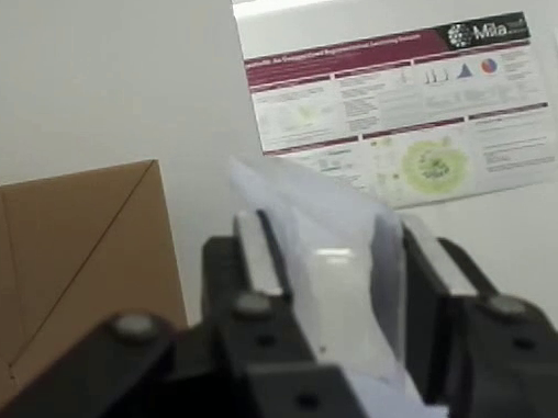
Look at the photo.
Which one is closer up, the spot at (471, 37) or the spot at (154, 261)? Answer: The spot at (154, 261)
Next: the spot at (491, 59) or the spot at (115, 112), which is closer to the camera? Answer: The spot at (115, 112)
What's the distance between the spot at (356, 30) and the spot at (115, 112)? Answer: 128 cm
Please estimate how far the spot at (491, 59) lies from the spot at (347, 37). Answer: 40 cm
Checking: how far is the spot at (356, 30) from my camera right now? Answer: 236 cm
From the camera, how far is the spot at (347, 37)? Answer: 235 cm
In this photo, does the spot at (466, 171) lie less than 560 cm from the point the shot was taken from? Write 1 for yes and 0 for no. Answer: 1
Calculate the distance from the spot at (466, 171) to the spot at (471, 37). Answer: 39 cm
